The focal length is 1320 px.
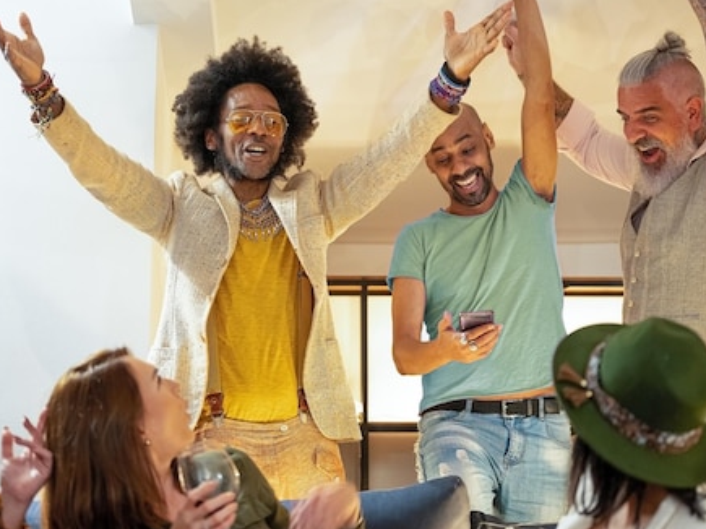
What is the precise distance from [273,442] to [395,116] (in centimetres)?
168

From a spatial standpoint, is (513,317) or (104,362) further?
(513,317)

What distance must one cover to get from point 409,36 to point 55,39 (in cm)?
113

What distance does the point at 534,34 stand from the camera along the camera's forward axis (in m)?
3.47

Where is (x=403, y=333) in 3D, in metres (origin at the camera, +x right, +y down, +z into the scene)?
(0.13, 0.18, 3.42)

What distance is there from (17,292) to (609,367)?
7.94 ft

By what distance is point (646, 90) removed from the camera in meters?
3.39

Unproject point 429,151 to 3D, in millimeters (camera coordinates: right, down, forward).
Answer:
(202, -298, 3495)

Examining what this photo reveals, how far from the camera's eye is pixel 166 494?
2493 mm

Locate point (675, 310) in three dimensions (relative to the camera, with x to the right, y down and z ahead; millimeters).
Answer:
(792, 113, 3225)

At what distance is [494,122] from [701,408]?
2.88 meters

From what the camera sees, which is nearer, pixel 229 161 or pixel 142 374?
pixel 142 374

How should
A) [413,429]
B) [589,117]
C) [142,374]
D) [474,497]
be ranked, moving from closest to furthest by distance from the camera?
[142,374] → [474,497] → [589,117] → [413,429]

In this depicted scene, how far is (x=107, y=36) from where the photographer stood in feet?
13.2

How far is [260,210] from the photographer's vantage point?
343 centimetres

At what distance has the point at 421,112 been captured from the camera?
3.33 m

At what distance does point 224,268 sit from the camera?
3.32 m

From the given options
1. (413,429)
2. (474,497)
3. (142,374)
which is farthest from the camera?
(413,429)

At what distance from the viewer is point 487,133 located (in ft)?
11.6

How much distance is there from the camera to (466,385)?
3.31 m

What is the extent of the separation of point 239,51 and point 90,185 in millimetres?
601

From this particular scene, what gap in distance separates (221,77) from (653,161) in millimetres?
1167

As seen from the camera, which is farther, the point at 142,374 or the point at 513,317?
the point at 513,317
